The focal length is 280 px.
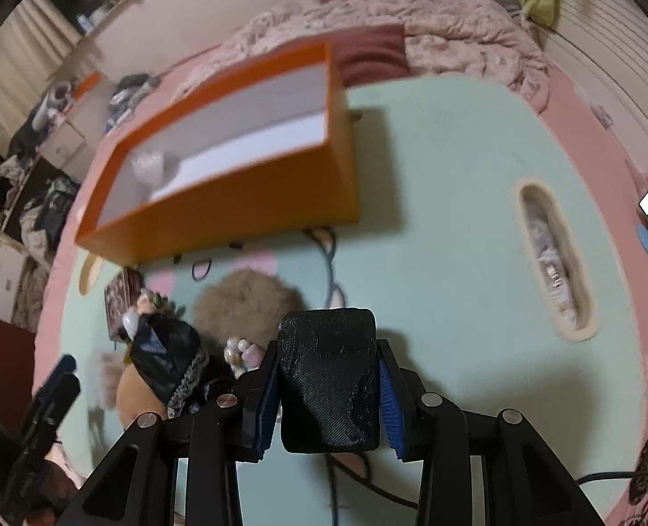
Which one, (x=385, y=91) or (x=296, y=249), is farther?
(x=385, y=91)

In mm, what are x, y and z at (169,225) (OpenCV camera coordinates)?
(-104, -26, 164)

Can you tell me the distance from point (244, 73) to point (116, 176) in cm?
16.8

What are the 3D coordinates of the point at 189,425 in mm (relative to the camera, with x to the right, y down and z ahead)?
(-41, 49, 66)

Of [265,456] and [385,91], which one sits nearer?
[265,456]

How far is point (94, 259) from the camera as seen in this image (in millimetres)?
285

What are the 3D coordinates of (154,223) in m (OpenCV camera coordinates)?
(-0.116, -0.028, 0.161)

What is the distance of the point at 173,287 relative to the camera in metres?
0.20

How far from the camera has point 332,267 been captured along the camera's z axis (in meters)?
0.16

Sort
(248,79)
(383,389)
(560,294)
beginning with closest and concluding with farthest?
(383,389)
(560,294)
(248,79)

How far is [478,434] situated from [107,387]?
0.762 feet

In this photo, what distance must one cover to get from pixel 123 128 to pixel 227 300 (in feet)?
4.27

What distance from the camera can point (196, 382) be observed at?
12.7 centimetres

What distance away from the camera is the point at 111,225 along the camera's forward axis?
15.7 cm

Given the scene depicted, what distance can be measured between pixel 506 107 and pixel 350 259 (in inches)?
7.90

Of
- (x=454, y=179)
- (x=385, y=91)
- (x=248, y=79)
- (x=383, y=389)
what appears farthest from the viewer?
(x=385, y=91)

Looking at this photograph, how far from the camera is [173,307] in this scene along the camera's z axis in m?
0.19

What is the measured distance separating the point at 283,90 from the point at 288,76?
1.4 cm

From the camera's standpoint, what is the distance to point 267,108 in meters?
0.21

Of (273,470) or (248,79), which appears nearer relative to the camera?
(273,470)

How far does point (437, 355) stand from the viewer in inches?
4.97

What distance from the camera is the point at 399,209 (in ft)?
0.54

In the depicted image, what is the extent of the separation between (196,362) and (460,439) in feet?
0.42
